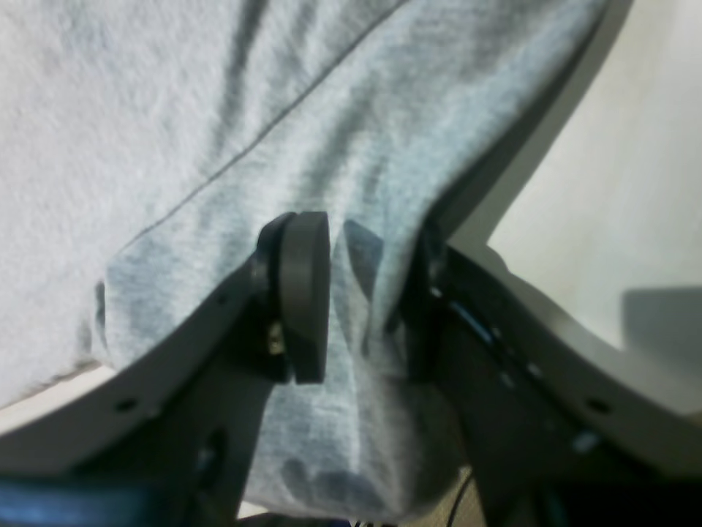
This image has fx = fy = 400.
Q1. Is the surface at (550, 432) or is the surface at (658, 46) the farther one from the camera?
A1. The surface at (658, 46).

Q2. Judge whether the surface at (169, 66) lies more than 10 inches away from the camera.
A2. No.

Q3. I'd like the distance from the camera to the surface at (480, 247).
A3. 3.9 inches.

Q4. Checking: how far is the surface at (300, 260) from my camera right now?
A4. 3.4 inches.

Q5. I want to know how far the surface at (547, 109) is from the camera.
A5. 3.4 inches.

